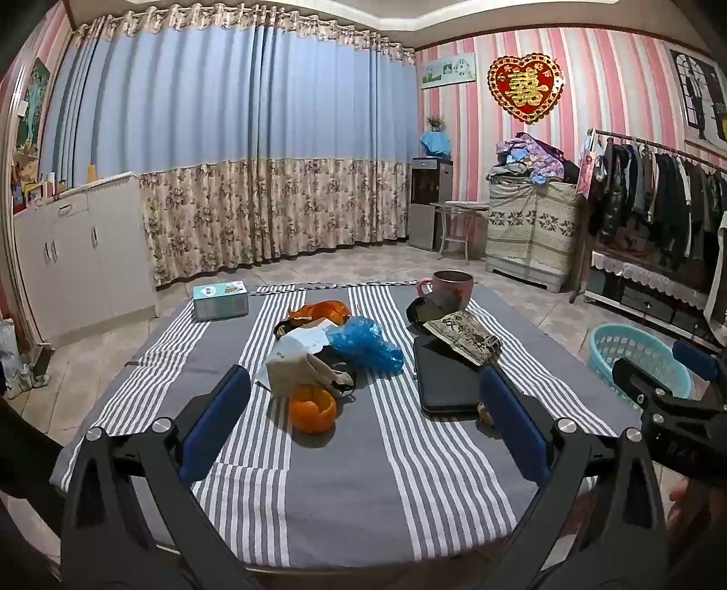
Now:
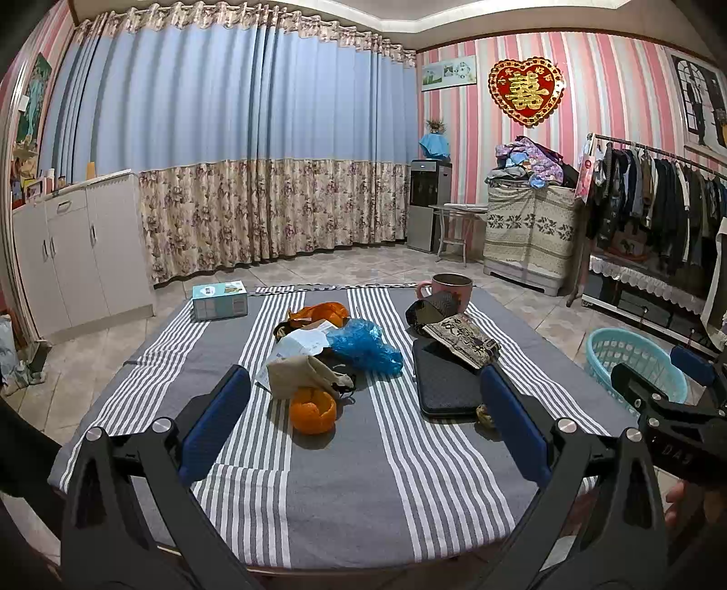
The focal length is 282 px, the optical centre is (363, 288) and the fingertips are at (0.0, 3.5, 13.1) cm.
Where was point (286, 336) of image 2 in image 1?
[286, 334]
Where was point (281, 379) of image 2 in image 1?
[280, 378]
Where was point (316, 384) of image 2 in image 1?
[315, 382]
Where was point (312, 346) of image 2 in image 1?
[312, 344]
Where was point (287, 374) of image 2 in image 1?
[287, 372]
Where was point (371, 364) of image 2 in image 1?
[371, 362]
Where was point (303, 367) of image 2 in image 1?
[302, 365]
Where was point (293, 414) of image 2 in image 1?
[293, 412]
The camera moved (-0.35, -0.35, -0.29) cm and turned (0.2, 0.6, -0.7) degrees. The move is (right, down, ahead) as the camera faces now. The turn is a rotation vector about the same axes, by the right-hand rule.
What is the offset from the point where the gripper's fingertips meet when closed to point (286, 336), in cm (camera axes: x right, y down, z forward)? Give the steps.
In image 1: (286, 334)
Lens distortion: small
Without the rotation = (286, 334) rotated by (-0.2, -0.6, 0.7) degrees = (282, 334)
Shift in x = 282 − 286 = -4 px, too small to triangulate
Estimated depth ≈ 35.9 cm
Right of the camera ≈ -10.1 cm
Down from the camera ≈ 6.2 cm
From the fingertips = (right, down, depth) − fingertips = (-10.1, 6.2, 35.9) − (0.0, 3.5, 13.1) = (-10.1, 2.7, 22.8) cm
Between the fingers? no
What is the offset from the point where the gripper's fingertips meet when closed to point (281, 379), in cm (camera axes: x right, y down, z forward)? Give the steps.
In image 1: (280, 378)
Lens distortion: small
Without the rotation = (280, 378) rotated by (-0.2, -0.6, 0.7) degrees = (276, 378)
Shift in x = 276 − 281 = -5 px, too small to triangulate
Estimated depth ≈ 28.2 cm
Right of the camera ≈ -8.8 cm
Down from the camera ≈ 9.8 cm
From the fingertips = (right, down, depth) − fingertips = (-8.8, 9.8, 28.2) − (0.0, 3.5, 13.1) = (-8.8, 6.3, 15.1) cm
Between the fingers? no
